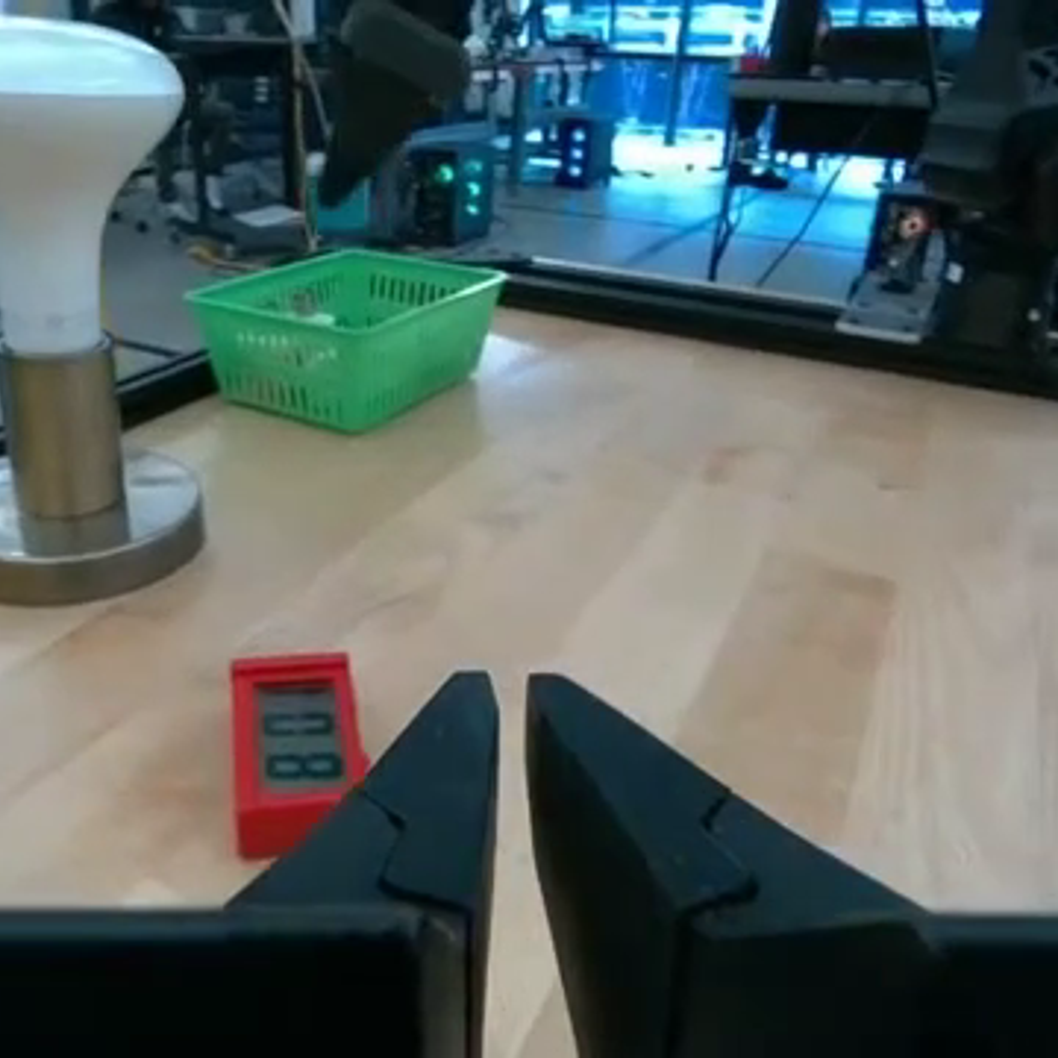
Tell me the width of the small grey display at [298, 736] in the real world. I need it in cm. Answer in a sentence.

From the image, the width of the small grey display at [298, 736] is estimated at 2.1 cm.

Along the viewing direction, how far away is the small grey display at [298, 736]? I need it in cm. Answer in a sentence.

The range from the camera to the small grey display at [298, 736] is 25.0 cm.

